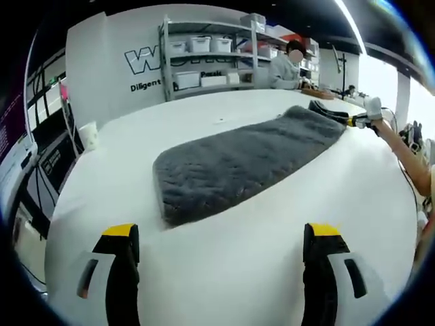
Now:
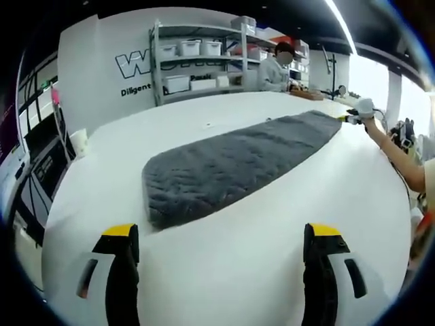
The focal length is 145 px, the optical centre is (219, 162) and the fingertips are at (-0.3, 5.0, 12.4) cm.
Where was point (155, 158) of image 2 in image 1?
[166, 152]
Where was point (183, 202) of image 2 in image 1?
[199, 197]
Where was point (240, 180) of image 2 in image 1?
[256, 175]
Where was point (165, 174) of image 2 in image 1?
[177, 168]
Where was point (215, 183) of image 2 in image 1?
[230, 177]
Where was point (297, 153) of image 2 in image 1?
[309, 149]
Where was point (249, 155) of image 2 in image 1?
[263, 150]
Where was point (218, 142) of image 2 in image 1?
[231, 138]
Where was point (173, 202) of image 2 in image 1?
[189, 197]
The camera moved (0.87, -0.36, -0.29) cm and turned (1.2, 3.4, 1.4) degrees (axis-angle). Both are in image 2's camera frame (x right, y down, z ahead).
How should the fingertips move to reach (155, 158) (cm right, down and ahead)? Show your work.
Same point in image 1: (166, 152)
Lens distortion: small
With the camera's turn undone = (166, 152) rotated by (-1.2, -3.4, -1.4) degrees = (156, 156)
Parallax in y = 156 - 158 = -2 px, too small to triangulate
Depth ~ 25.3 cm
Right of the camera ~ -12.2 cm
Down from the camera ~ -0.8 cm
Offset = (right, down, depth) - fingertips = (-12.2, -0.8, 25.3) - (-0.3, 5.0, 12.4) = (-11.9, -5.8, 12.9) cm
Between the fingers? no
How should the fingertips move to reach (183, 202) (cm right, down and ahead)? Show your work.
Same point in image 1: (199, 197)
Lens distortion: small
With the camera's turn undone = (199, 197) rotated by (-1.2, -3.4, -1.4) degrees = (191, 201)
Parallax in x = 191 - 183 = 8 px, too small to triangulate
Depth ~ 15.6 cm
Right of the camera ~ -4.1 cm
Down from the camera ~ 4.5 cm
Offset = (right, down, depth) - fingertips = (-4.1, 4.5, 15.6) - (-0.3, 5.0, 12.4) = (-3.8, -0.5, 3.2) cm
Between the fingers? no
